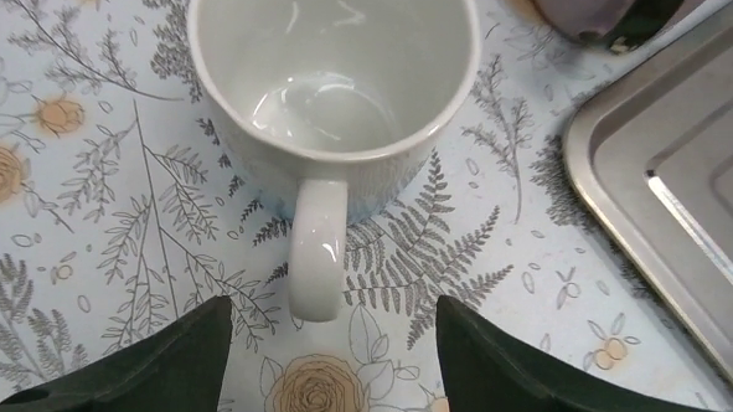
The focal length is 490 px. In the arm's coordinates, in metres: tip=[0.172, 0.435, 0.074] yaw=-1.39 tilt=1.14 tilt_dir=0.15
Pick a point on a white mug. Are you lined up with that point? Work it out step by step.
White mug: pixel (334, 50)
Spot straight below the gripper: (332, 307)
Error right in the image ~ 0.002 m
Error up in the image ~ 0.118 m
Image right, in the arm's axes = (cos(yaw), sin(yaw)) = (cos(-1.39), sin(-1.39)) = (0.180, -0.984)
Image up, in the arm's axes = (-sin(yaw), cos(yaw)) = (0.984, 0.180)
Move = error right * image right + error up * image up = 0.002 * (0.180, -0.984) + 0.118 * (0.984, 0.180) = (0.116, 0.019) m
New position = tip + move = (0.172, 0.435) + (0.116, 0.019) = (0.288, 0.454) m
Length of the move = sqrt(0.116**2 + 0.019**2) = 0.118 m
Lined up (within 0.02 m)? 0.118 >= 0.02, so no
